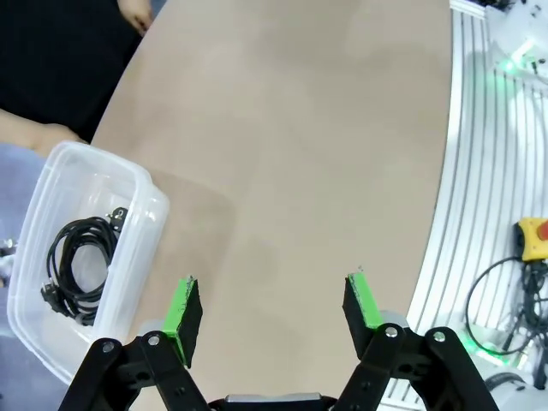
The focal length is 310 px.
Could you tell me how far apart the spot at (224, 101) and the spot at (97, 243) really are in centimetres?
I get 30.3 cm.
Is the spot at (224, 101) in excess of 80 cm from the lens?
no
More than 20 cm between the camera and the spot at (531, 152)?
yes
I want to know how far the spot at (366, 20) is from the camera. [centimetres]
Somewhere near 46.9 cm.
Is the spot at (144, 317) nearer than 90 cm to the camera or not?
yes
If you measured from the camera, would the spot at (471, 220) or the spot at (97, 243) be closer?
That would be the spot at (97, 243).
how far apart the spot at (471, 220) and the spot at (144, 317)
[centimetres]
Best guess: 61.1 cm.
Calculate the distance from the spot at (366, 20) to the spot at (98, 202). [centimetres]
57.4 cm
